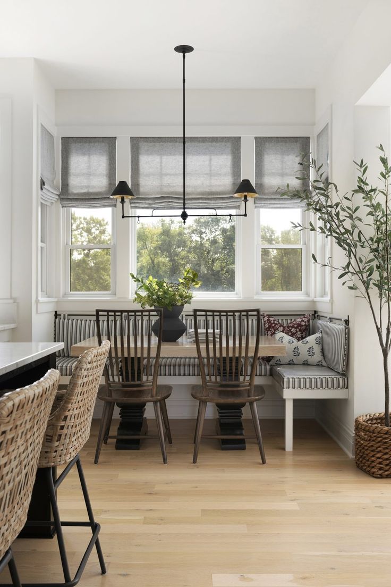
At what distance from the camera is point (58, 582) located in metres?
2.01

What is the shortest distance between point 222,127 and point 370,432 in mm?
3027

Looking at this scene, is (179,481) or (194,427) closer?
(179,481)

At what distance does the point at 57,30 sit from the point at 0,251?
1.71 metres

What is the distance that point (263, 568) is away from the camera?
2104mm

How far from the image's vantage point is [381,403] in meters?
3.56

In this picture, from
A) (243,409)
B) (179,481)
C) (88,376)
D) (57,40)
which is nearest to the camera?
(88,376)

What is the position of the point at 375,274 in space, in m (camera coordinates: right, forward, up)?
(1.24, 3.48, 0.13)

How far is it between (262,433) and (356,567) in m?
2.07

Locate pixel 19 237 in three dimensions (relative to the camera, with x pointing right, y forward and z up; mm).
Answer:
(-1409, 4062, 444)

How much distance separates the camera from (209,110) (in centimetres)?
478

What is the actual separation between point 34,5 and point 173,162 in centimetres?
180

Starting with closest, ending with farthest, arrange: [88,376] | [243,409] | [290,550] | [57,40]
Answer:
[88,376] → [290,550] → [57,40] → [243,409]

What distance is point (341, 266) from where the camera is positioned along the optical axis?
3.87 m

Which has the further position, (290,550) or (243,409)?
(243,409)

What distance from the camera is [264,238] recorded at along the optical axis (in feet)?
16.0

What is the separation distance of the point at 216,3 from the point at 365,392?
2.80 m

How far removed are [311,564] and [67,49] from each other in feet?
12.6

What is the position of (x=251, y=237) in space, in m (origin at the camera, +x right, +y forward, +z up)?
(0.52, 4.77, 0.53)

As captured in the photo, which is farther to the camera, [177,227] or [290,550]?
[177,227]

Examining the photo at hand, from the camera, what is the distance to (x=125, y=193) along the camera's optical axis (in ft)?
13.1

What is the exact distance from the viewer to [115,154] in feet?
15.7

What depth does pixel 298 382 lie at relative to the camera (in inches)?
144
